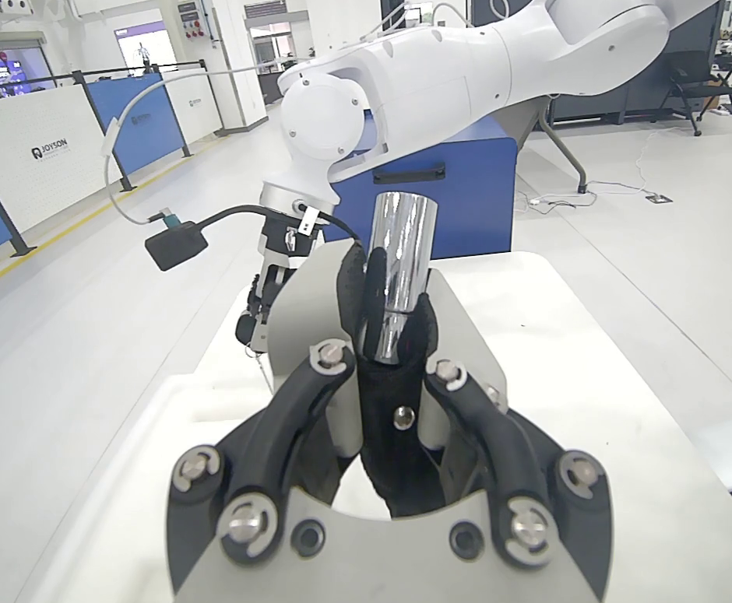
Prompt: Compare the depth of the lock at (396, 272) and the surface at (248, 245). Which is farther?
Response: the surface at (248, 245)

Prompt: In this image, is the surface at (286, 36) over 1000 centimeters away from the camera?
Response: no

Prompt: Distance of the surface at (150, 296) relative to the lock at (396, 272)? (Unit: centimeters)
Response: approx. 227.1 centimeters

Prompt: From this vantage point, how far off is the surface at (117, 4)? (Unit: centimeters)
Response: approx. 507.3 centimeters

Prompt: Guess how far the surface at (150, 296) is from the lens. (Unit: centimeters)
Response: approx. 206.3 centimeters

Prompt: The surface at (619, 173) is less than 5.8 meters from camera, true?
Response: yes

